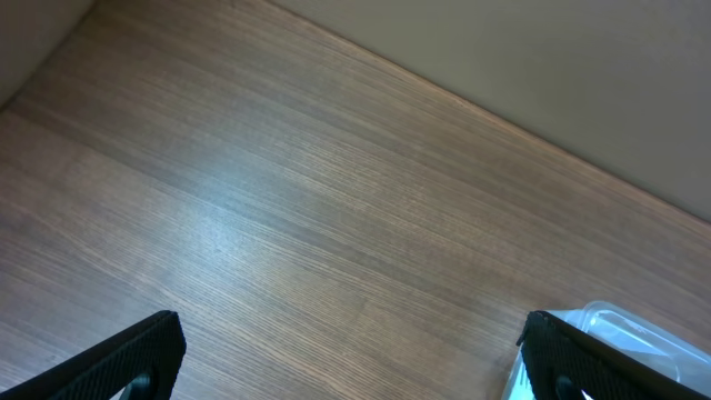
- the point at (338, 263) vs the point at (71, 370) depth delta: 0.342 m
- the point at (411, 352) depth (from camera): 0.388 m
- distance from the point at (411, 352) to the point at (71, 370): 0.368 m
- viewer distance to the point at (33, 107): 0.418 m
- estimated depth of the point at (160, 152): 0.418 m
